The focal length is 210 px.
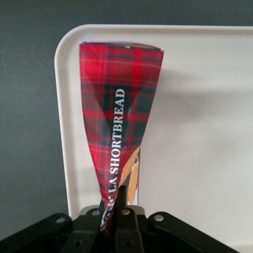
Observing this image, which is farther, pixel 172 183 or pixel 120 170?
pixel 172 183

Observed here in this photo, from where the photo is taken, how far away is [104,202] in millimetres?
115

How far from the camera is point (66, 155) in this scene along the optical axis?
212 mm

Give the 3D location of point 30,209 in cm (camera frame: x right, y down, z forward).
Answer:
(-10.9, 9.4, 23.0)

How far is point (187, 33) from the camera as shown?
7.88 inches

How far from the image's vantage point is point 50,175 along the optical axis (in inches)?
8.78

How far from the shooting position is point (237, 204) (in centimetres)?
24.9

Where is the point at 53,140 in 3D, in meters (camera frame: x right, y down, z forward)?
(-0.077, 0.015, 0.215)

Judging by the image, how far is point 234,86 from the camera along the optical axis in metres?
0.217

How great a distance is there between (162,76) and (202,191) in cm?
14.3

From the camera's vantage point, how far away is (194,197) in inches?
9.51

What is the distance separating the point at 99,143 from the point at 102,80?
3.2 centimetres

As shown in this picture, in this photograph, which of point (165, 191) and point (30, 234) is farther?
point (165, 191)

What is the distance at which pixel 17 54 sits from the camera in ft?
0.639

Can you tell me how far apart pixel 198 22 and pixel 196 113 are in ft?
0.296

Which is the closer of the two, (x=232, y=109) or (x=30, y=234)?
(x=30, y=234)

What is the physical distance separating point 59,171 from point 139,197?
3.77 inches

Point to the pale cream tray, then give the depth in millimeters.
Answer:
(222, 132), 227 millimeters
